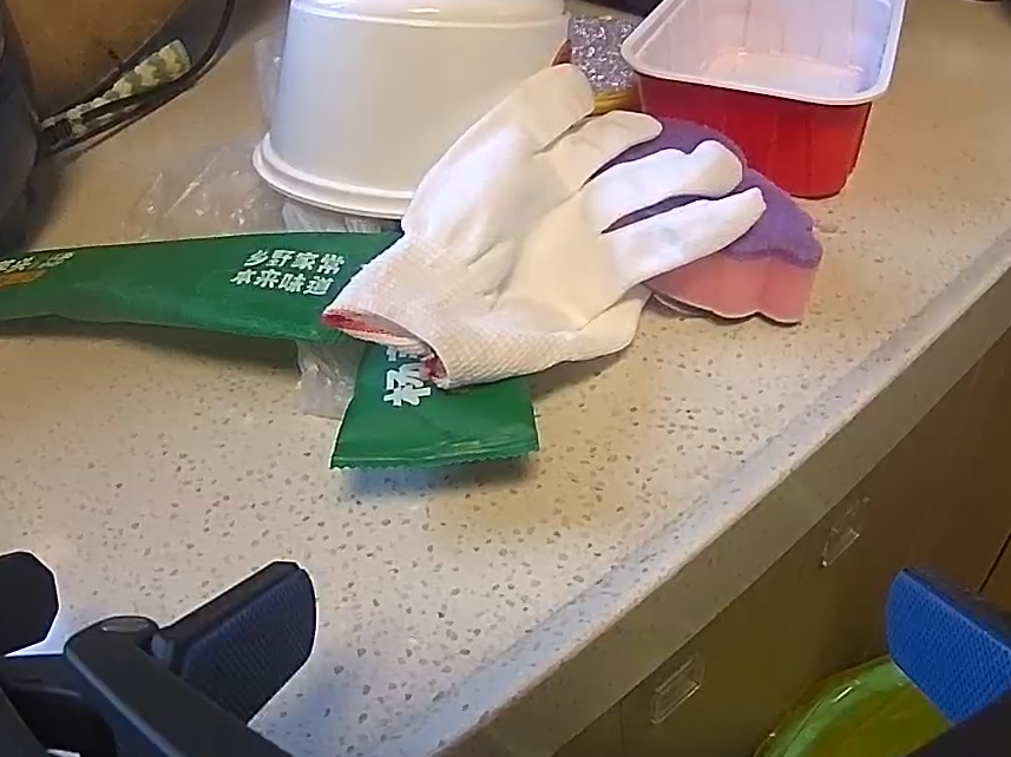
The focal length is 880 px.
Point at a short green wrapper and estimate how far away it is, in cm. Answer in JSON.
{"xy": [431, 421], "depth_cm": 25.1}
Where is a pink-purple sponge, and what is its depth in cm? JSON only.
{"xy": [761, 268], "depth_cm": 30.5}
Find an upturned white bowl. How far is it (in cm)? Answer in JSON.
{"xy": [407, 79], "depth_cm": 30.9}
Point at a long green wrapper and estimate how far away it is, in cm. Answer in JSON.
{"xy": [177, 280], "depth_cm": 29.9}
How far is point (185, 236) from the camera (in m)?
0.353
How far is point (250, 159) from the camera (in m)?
0.368
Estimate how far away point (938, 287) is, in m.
0.338
